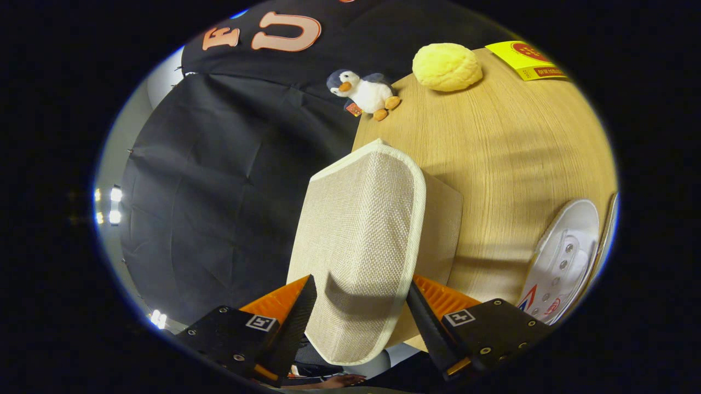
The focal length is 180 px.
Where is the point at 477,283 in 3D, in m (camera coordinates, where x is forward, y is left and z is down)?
(0.181, -0.163, 0.124)

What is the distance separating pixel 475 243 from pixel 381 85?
497mm

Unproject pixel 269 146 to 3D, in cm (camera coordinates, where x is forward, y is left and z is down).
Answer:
(76.5, 42.9, -32.6)

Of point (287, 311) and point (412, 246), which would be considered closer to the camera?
point (287, 311)

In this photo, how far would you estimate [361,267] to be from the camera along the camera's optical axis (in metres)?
0.122

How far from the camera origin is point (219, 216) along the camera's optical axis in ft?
2.219

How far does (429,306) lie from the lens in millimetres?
88

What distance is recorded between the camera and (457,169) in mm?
263

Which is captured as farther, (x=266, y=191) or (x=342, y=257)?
(x=266, y=191)

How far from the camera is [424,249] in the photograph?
17.3 cm

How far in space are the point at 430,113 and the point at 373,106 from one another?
0.617 ft

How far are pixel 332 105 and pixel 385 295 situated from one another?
98.2cm

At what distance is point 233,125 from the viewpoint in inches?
25.68

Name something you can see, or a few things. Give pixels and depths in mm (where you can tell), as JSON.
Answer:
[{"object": "storage box", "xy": [441, 230], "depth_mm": 194}, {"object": "yellow packet", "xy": [526, 60]}, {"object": "small plush penguin", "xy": [364, 92], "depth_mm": 413}, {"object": "light wooden table", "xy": [504, 153], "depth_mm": 190}, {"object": "yellow bun-shaped soft toy", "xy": [446, 67]}, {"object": "white shoe", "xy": [564, 257]}]

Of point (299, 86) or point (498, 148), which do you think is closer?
point (498, 148)

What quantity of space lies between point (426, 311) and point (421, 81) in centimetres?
42.2

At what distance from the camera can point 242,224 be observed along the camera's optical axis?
0.735 m

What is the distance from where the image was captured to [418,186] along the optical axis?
0.141 meters
